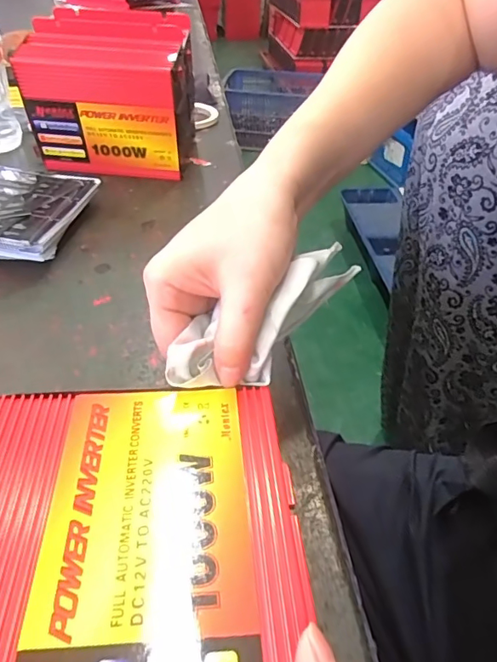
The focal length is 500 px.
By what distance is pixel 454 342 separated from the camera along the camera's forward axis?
670 mm

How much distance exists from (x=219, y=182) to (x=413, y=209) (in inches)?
12.04

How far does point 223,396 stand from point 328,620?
0.113 meters

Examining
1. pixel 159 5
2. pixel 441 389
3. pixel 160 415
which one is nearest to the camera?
pixel 160 415

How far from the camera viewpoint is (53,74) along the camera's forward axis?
1.534 feet

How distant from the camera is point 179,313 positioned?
264mm

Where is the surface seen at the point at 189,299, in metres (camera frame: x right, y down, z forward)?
(-0.032, -0.018, 0.265)

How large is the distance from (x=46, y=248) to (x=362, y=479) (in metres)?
0.349

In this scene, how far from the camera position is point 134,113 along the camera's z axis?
0.498m

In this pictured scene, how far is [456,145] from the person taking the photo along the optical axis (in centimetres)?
53.8

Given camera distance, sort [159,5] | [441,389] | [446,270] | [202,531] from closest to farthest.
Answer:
[202,531], [446,270], [441,389], [159,5]

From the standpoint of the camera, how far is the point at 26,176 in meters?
0.514

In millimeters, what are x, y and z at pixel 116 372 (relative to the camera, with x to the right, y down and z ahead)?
(-94, 28, 358)

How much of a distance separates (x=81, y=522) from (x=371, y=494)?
319 millimetres

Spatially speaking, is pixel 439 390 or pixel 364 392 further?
pixel 364 392

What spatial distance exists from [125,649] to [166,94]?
17.95 inches

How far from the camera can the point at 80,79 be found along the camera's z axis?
0.472m

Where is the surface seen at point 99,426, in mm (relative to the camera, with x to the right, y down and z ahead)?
(-71, 45, 245)

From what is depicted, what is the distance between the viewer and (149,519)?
21.4 centimetres

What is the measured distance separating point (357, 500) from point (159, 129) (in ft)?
1.349

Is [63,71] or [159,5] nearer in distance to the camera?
[63,71]

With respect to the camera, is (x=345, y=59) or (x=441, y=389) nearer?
(x=345, y=59)

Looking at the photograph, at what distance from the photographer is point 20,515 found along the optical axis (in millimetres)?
211
